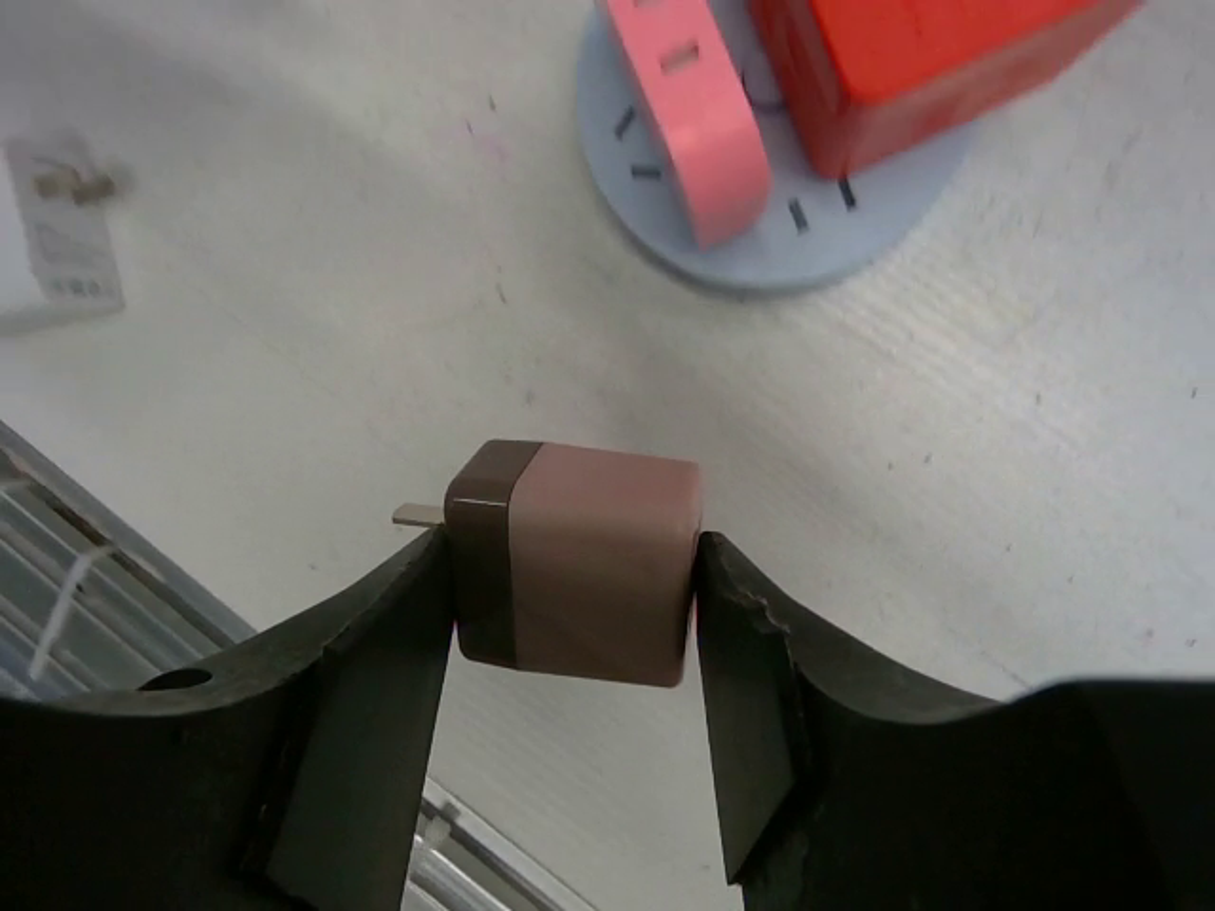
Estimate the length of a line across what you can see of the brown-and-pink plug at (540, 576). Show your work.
Actual size ≈ 4.4 cm
Opposite edges: (529, 671), (556, 445)
Size in the image = sqrt((556 - 529)^2 + (671 - 445)^2) = 228 px
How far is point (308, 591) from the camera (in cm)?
26.7
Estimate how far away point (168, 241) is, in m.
0.26
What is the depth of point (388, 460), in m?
0.25
